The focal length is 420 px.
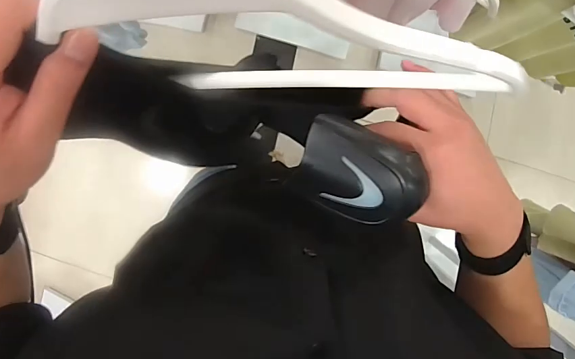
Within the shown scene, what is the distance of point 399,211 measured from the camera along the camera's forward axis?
28.7cm

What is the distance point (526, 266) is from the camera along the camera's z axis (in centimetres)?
34.8

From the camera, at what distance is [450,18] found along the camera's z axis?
1.974 ft

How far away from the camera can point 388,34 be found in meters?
0.147

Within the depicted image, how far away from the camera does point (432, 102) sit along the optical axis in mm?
301

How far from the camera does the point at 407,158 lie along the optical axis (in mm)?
284

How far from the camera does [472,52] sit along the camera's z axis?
176mm

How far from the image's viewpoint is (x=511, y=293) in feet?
1.100

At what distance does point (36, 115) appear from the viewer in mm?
157
